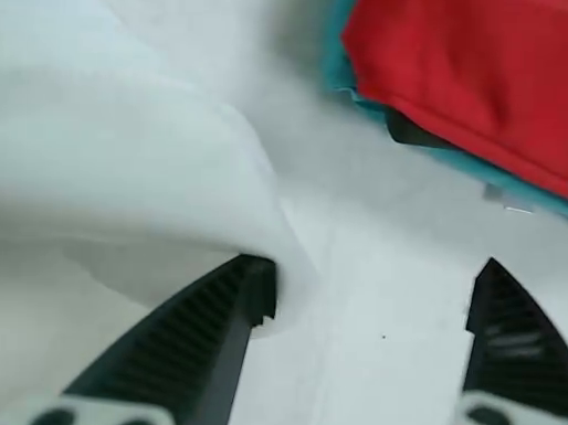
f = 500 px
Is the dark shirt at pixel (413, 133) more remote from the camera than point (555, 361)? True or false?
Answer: true
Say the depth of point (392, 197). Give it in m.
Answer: 0.194 meters
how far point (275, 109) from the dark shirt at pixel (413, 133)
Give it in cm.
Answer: 5.7 centimeters
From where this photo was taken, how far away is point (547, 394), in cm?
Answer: 8.1 centimeters
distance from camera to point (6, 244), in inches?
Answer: 6.5 inches
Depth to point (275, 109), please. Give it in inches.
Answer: 7.3 inches
